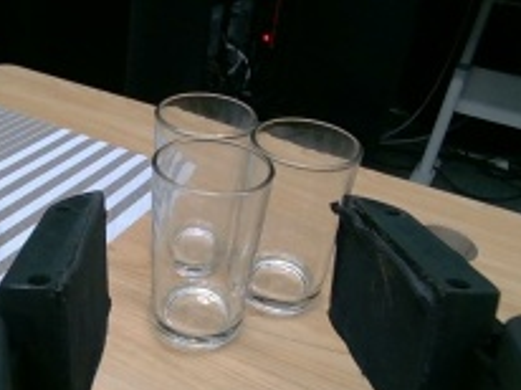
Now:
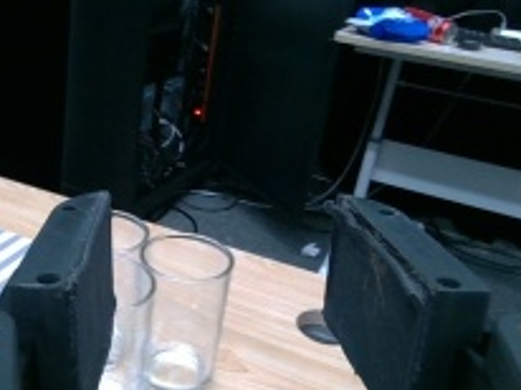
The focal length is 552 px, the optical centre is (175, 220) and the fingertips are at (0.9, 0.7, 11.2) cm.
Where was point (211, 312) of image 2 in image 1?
[319, 225]
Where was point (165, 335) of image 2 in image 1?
[269, 244]
